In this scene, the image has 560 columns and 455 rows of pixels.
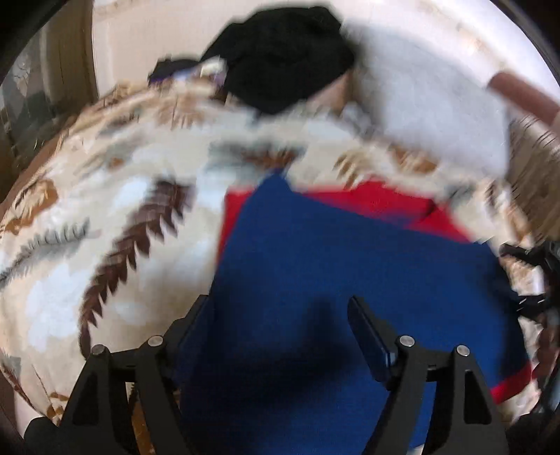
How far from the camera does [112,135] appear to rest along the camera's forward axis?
11.46 inches

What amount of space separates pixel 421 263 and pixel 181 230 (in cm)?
22.9

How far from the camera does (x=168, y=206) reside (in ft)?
0.653

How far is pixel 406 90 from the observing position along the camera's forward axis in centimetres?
31.0

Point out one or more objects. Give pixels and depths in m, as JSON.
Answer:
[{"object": "leaf-print blanket", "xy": [116, 182], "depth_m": 0.200}]

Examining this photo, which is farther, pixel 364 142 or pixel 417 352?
pixel 364 142

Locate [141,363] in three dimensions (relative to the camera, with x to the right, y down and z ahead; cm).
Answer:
(-4.9, 4.3, 5.6)

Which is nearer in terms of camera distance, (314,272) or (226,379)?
(226,379)

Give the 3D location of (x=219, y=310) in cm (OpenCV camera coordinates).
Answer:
(-3.7, 4.3, 12.5)

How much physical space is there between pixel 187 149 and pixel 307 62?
35.2cm

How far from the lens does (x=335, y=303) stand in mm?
140

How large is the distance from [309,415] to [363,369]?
46mm

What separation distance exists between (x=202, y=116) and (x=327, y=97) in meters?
0.310

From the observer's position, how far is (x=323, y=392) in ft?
0.341

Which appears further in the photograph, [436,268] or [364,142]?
[364,142]

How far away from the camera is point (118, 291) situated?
5.47 inches

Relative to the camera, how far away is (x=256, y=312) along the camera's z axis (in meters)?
0.129

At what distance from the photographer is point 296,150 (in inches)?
12.23
